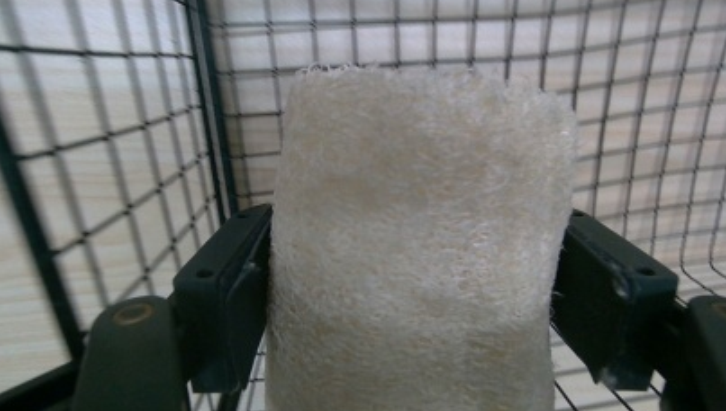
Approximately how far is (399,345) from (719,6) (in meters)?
0.158

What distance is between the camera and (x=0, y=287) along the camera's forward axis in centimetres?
13.9

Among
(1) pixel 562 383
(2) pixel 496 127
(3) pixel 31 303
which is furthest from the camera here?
(1) pixel 562 383

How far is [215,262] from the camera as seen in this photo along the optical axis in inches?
2.80

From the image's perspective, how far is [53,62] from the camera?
0.383 feet

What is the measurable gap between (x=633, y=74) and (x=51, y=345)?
0.235m

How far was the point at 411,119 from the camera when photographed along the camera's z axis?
0.065 m

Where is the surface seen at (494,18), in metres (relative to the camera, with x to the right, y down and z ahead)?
(0.042, -0.060, 0.125)

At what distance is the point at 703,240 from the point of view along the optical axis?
160mm

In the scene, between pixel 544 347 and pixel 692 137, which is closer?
pixel 544 347

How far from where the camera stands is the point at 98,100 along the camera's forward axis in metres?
0.122

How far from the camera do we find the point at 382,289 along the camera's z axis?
2.71 inches

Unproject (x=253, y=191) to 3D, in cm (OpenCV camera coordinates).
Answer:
(-3.8, -0.5, 13.6)

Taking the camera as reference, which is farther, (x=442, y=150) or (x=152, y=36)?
(x=152, y=36)

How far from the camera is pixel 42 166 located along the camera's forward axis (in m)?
0.127

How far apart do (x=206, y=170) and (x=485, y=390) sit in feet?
0.349

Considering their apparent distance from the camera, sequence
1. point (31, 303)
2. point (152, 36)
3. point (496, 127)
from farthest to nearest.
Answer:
point (31, 303) → point (152, 36) → point (496, 127)

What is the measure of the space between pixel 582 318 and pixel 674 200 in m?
0.112

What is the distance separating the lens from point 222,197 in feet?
0.433

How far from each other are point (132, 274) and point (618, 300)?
0.149 meters

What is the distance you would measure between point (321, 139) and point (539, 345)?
5.6 centimetres

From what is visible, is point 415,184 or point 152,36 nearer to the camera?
point 415,184

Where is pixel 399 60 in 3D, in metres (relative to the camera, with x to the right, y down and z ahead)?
(0.012, -0.047, 0.126)
